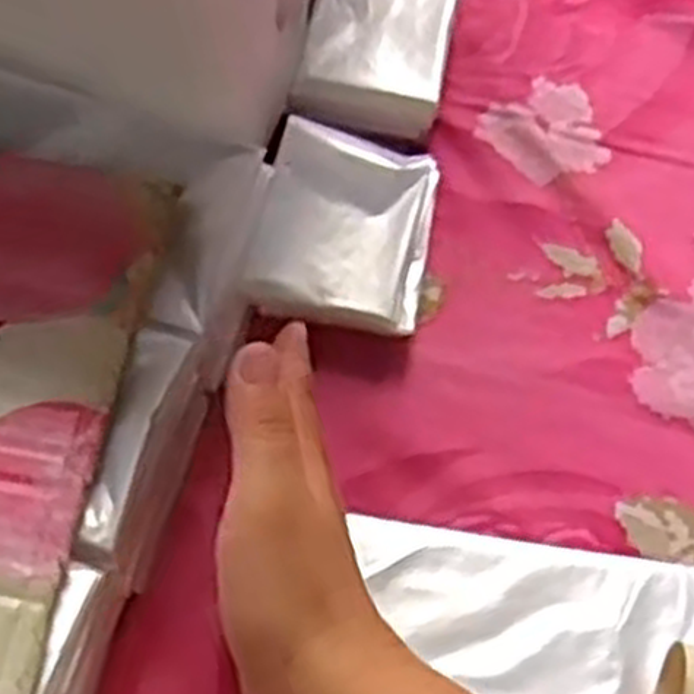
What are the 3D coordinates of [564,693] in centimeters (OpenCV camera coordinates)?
(7.8, 12.4, 40.7)

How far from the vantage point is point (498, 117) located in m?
0.55

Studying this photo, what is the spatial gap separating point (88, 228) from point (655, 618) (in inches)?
9.90

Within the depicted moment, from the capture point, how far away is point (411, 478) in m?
0.45

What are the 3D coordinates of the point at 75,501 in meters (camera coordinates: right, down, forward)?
(-0.088, 0.051, 0.377)

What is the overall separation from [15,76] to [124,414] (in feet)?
0.50

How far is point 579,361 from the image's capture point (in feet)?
1.59

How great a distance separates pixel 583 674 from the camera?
410 mm

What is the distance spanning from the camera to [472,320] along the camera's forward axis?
493 mm

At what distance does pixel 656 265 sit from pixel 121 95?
23.2cm

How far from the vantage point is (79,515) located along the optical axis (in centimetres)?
37.5

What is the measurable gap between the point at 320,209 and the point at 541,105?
13.2cm

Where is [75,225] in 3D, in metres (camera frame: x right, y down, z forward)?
(-0.099, -0.044, 0.435)

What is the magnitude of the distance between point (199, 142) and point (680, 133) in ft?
0.75

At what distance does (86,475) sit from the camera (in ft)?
1.26

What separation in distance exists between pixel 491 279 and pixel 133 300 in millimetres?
161

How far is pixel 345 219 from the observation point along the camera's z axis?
0.48 metres

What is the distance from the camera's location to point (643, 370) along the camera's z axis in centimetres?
48.2
